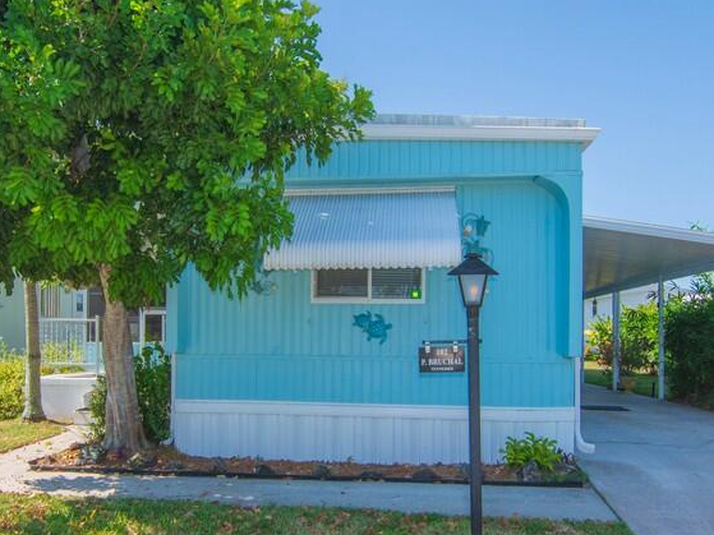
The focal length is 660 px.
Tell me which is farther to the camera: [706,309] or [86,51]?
[706,309]

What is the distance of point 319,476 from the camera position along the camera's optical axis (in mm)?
7156

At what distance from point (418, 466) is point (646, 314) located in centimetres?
1636

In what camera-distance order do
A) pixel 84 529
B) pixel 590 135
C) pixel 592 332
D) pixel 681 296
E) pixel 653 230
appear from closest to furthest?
1. pixel 84 529
2. pixel 590 135
3. pixel 653 230
4. pixel 681 296
5. pixel 592 332

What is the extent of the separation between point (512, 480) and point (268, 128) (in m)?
4.44

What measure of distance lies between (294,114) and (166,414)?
15.1 feet

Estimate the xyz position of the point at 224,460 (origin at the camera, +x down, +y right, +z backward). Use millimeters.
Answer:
(2363, -1635, -7795)

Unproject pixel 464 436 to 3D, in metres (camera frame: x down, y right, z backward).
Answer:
(1.99, 1.25, -7.67)

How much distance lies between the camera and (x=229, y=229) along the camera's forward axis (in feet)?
18.4

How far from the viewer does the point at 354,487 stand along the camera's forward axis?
6.81 meters

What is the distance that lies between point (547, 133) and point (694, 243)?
3.96 meters

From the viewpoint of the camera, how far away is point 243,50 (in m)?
5.60

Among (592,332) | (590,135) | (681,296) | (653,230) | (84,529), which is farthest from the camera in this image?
(592,332)

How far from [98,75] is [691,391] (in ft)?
44.8

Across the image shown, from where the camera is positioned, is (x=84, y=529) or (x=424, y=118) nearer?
(x=84, y=529)

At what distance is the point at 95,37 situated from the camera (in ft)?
17.4

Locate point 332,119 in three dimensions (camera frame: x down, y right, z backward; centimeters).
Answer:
(-146, -26, -670)

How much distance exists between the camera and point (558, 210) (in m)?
7.83

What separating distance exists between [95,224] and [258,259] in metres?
1.90

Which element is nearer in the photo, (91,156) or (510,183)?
(91,156)

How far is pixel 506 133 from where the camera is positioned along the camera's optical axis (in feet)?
25.3

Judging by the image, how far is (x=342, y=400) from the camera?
7836mm

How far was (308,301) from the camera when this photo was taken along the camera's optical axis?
26.2 feet
